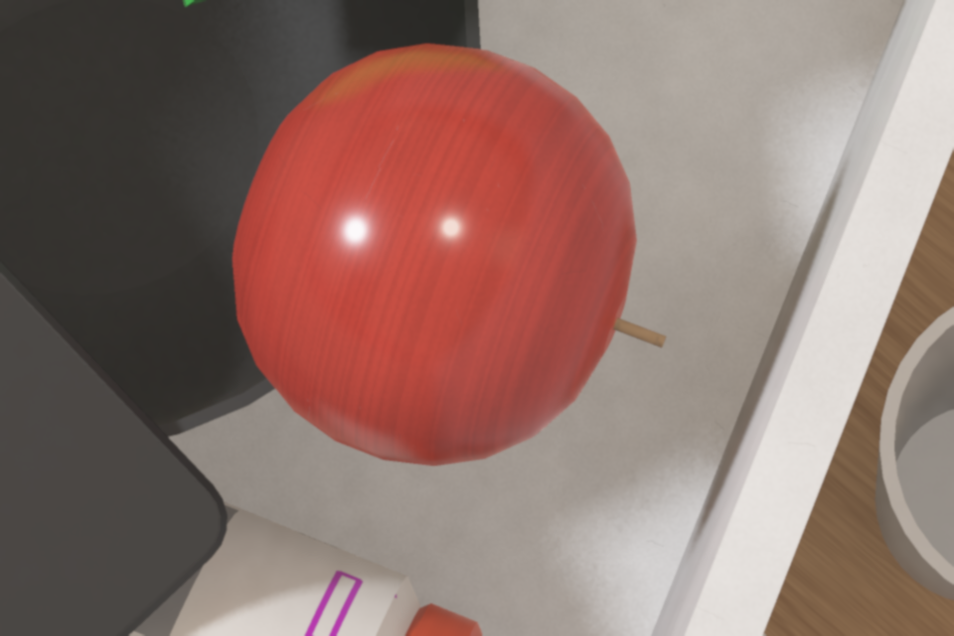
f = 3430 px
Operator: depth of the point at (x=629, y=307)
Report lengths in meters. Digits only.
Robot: 0.812
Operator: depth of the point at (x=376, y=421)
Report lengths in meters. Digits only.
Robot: 0.654
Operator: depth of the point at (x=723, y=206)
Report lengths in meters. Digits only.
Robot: 0.816
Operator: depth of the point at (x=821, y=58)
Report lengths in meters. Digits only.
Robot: 0.822
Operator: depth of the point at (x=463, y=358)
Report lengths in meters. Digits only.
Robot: 0.642
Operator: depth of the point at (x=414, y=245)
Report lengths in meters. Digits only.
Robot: 0.637
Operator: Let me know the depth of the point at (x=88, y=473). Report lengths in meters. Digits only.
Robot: 0.699
